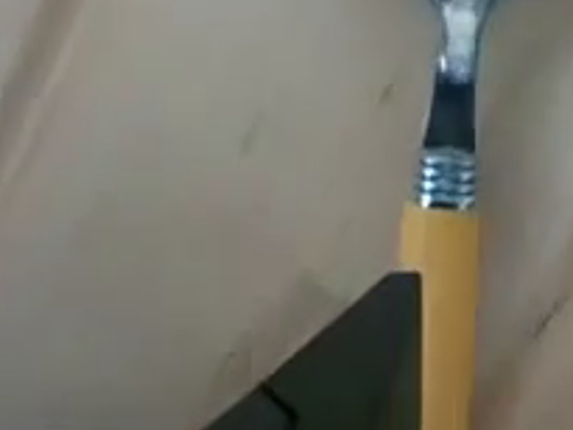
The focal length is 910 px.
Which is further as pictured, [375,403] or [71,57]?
[71,57]

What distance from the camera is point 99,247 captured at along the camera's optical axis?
17.2 centimetres

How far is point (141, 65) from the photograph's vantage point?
0.16m

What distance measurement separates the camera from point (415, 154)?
0.527ft

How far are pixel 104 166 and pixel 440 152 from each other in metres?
0.06

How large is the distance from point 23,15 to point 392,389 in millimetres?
115

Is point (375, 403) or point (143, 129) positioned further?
point (143, 129)

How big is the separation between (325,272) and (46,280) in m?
0.05

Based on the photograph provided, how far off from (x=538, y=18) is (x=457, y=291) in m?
0.05

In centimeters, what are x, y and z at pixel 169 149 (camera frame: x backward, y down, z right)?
(-16.7, -1.2, -2.0)

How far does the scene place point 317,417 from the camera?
70 mm

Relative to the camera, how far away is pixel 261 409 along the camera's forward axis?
0.239 ft

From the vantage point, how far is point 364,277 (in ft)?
0.55

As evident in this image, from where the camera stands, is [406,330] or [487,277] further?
[487,277]

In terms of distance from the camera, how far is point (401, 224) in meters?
0.16

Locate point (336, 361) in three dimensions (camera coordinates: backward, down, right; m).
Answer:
(-0.081, 0.013, 0.005)

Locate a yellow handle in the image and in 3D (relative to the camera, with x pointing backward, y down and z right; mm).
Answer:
[443, 333], at (-152, 20, 27)

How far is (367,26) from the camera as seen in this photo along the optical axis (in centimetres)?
15.7
